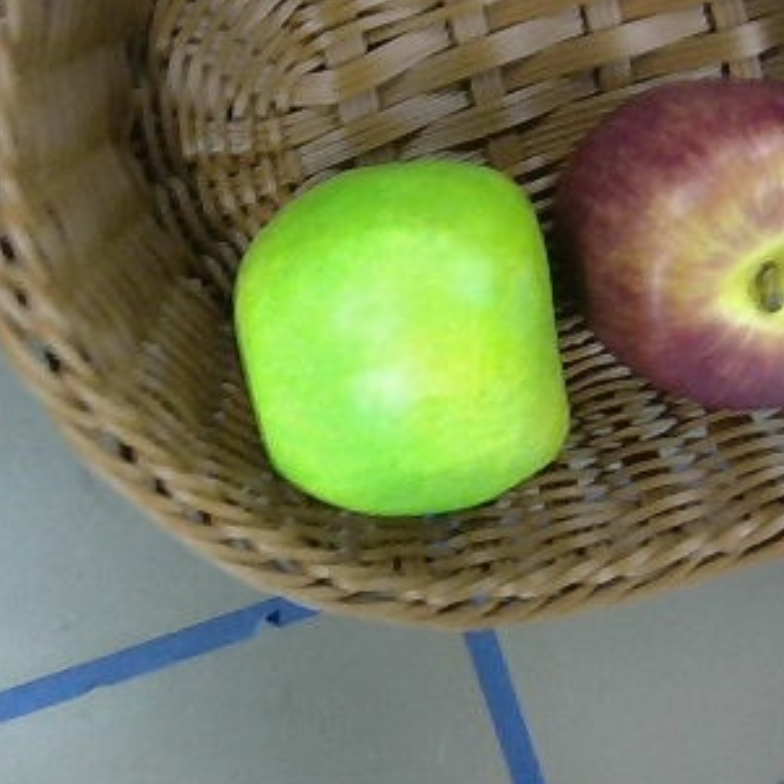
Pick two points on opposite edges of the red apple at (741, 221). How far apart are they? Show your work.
True size ≈ 7.6 cm
Edge pixels: (741, 82), (741, 407)
Size in pixels = 407 − 82 = 325 px
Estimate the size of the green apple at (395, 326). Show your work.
True size ≈ 8.0 cm
Edge pixels: (374, 168), (421, 512)
Size in pixels = √((421 − 374)² + (512 − 168)²) = 347 px
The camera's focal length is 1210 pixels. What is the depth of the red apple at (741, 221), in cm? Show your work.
Depth = focal length × true size ÷ size in pixels = 1210 × 7.6 ÷ 325 = 28.3 cm
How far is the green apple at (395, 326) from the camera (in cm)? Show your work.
Depth = focal length × true size ÷ size in pixels = 1210 × 8.0 ÷ 347 = 27.9 cm
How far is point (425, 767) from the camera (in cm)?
38.5
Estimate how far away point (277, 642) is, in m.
0.368
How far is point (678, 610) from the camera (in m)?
0.376
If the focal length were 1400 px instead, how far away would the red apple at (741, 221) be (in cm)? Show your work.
Depth = focal length × true size ÷ size in pixels = 1400 × 7.6 ÷ 325 = 32.7 cm
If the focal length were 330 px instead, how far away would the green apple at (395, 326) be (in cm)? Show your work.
Depth = focal length × true size ÷ size in pixels = 330 × 8.0 ÷ 347 = 7.6 cm
